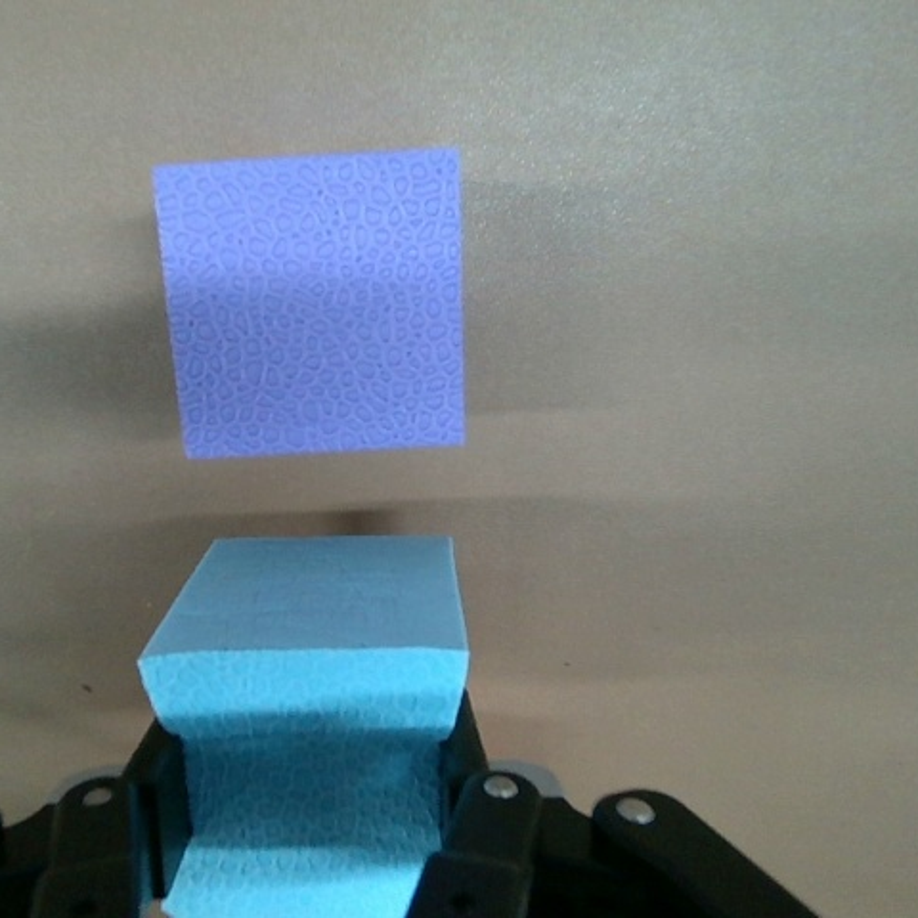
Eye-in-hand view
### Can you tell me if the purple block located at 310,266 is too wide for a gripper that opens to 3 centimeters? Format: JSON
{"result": true}

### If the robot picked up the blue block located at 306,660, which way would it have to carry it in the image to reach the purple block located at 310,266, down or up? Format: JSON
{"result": "up"}

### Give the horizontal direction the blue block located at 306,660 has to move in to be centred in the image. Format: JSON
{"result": "right"}

